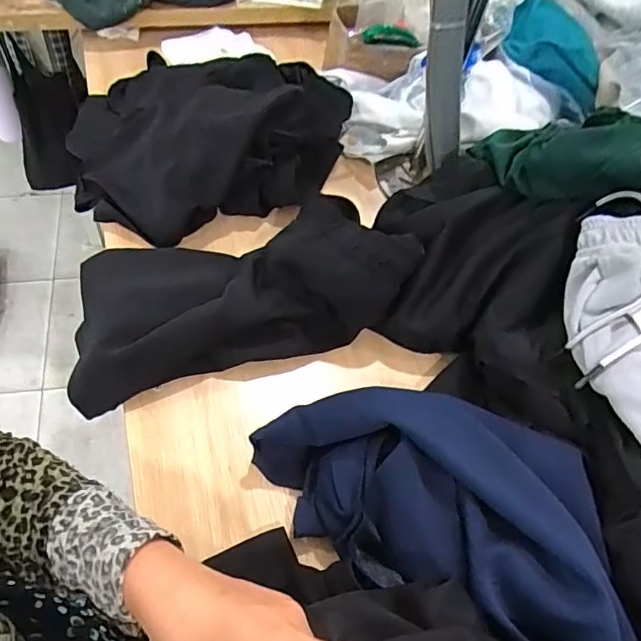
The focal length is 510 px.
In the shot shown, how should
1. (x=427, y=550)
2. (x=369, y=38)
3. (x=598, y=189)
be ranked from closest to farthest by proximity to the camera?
(x=427, y=550), (x=598, y=189), (x=369, y=38)

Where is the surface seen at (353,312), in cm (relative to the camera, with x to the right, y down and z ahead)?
(3.1, -0.4, 58.0)

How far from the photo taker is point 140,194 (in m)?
0.64

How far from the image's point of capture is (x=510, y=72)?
83.8 cm

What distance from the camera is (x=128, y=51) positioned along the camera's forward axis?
34.68 inches

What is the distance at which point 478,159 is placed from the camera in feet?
2.20

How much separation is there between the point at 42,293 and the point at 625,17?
1429 mm

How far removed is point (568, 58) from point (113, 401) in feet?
2.67

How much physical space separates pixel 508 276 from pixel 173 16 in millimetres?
739

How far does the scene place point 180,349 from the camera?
0.53 metres

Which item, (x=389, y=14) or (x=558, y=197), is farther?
(x=389, y=14)

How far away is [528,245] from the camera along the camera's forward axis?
586 millimetres

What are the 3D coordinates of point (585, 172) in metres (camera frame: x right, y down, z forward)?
(0.258, -0.141, 0.584)

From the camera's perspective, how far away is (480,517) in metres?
0.40

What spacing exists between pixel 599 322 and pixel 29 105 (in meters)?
1.11

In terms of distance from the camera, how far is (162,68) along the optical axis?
81.5 cm

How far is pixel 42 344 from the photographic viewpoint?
1344 mm

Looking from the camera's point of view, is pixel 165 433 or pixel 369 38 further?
pixel 369 38

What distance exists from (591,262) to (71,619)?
0.56 metres

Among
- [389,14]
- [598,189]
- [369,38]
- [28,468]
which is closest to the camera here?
[28,468]

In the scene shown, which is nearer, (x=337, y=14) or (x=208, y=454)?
(x=208, y=454)

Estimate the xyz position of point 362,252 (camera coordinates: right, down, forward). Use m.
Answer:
(0.038, -0.066, 0.567)

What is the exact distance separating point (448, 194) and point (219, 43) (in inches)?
23.11
